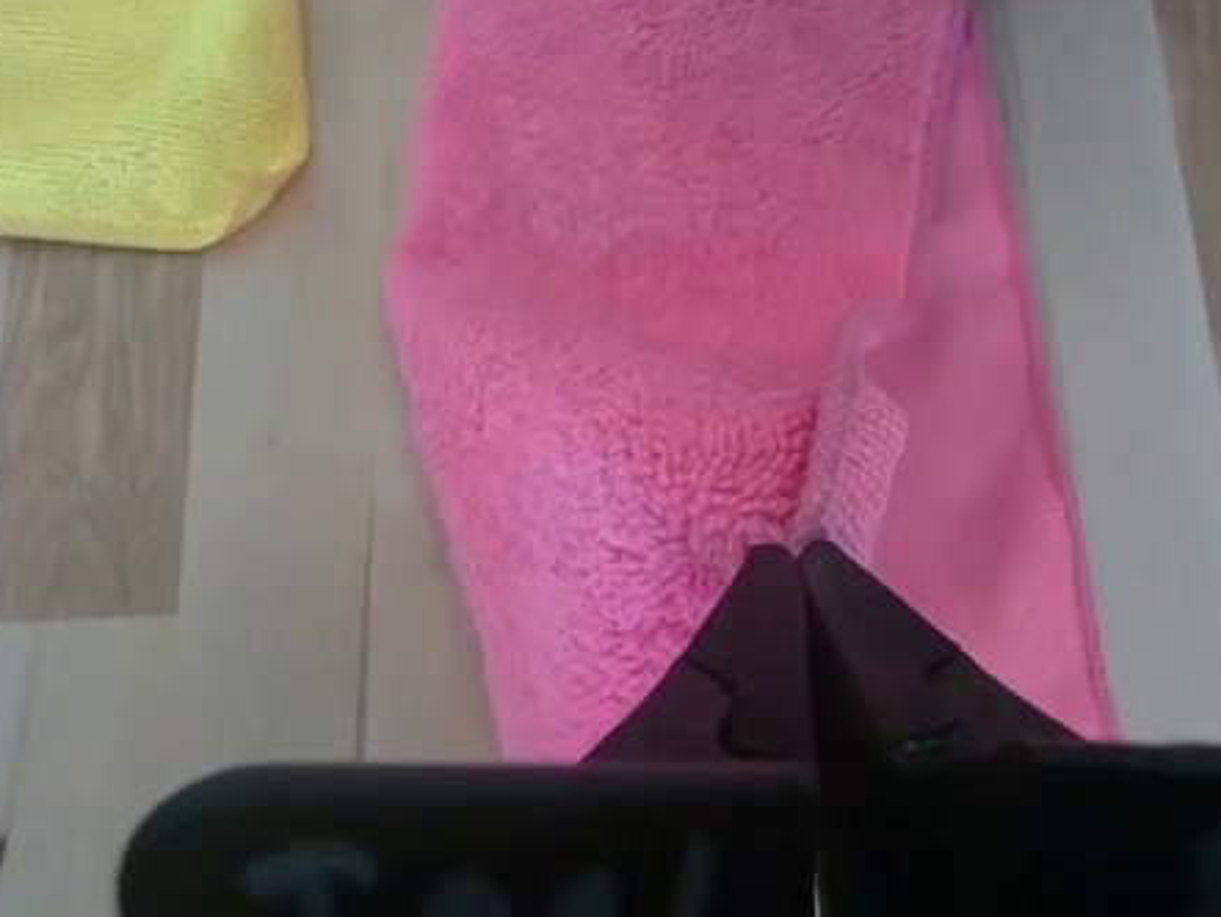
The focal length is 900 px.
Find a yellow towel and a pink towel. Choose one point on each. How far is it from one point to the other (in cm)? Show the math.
Yellow towel: pixel (59, 89), depth ≈ 22.0 cm
Pink towel: pixel (708, 305), depth ≈ 20.5 cm
Offset across the image ≈ 16.9 cm
Depth offset = 22.0 - 20.5 = 1.5 cm
Distance = √(offset across the image² + depth offset²) = √(16.9² + 1.5²) = 17.0 cm
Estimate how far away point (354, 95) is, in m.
0.24
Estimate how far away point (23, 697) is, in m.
0.20
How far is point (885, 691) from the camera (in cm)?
6.9
